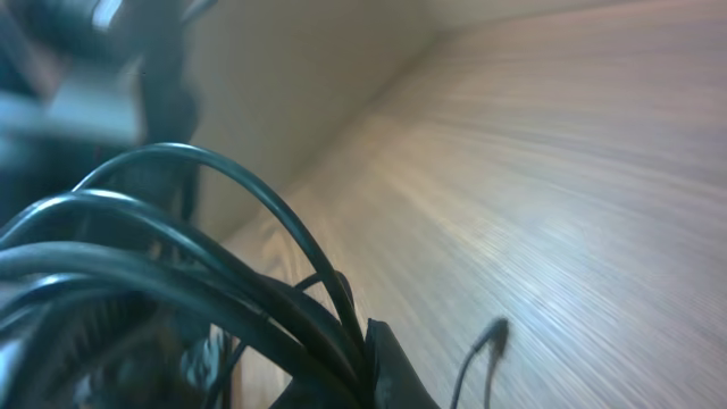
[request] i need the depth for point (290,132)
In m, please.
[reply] 0.890 m
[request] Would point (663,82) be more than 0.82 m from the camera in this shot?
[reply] no
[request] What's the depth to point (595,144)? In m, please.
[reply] 0.356 m
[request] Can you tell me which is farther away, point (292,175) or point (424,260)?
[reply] point (292,175)
